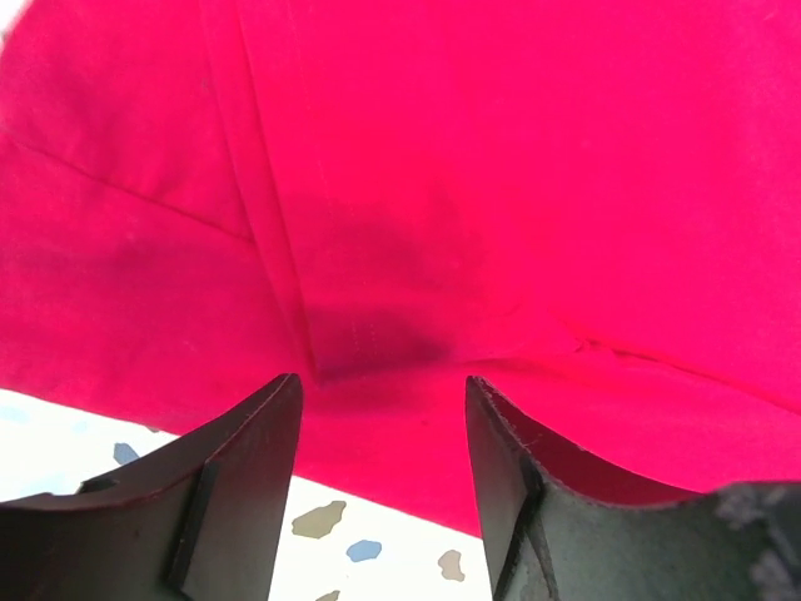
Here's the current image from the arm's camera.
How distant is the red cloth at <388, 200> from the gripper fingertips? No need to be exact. 6cm.
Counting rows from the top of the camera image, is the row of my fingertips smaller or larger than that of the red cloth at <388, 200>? Larger.
